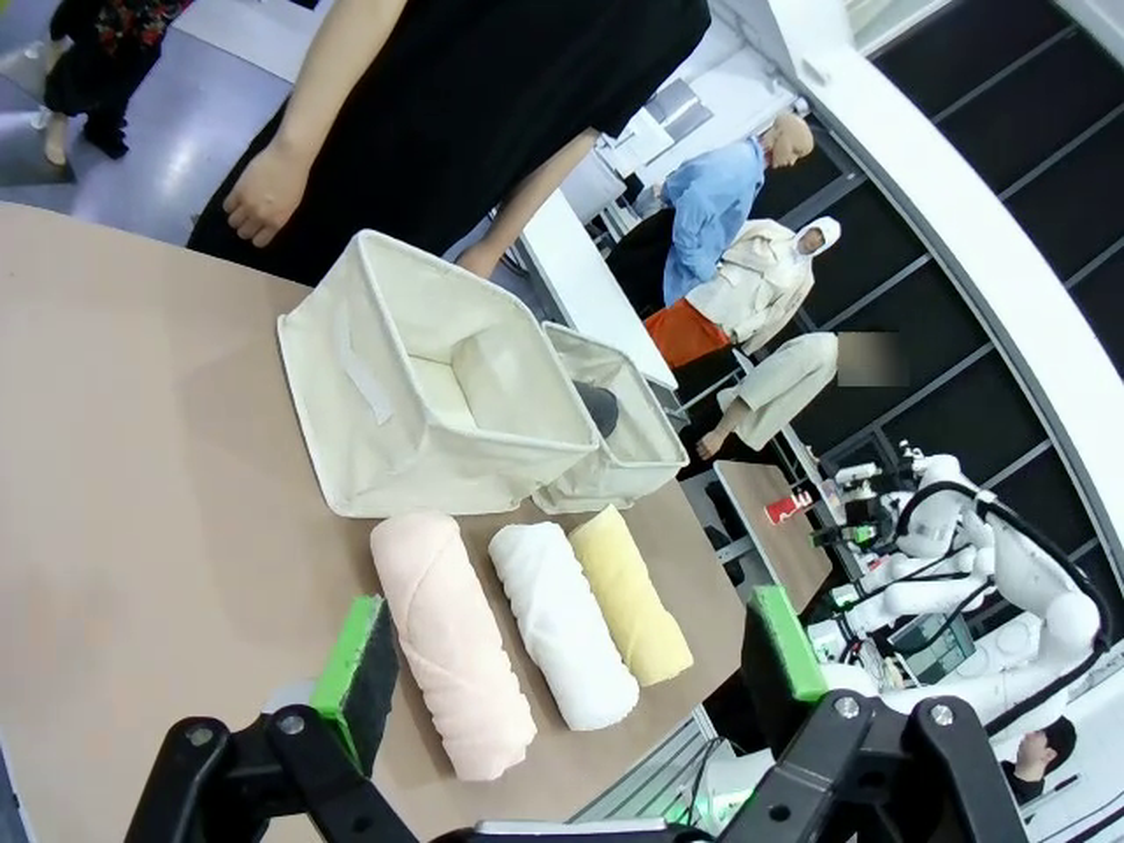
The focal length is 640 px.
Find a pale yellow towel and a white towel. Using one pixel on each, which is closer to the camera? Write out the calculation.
Pale yellow towel: at (650, 640), depth: about 69.5 cm
White towel: at (568, 640), depth: about 57.0 cm
Depths: 57.0 < 69.5
Closer to the camera: white towel
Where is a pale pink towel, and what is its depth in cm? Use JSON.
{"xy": [450, 640], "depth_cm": 45.2}
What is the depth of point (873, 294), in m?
3.861
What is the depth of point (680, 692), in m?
0.794
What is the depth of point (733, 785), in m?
0.932
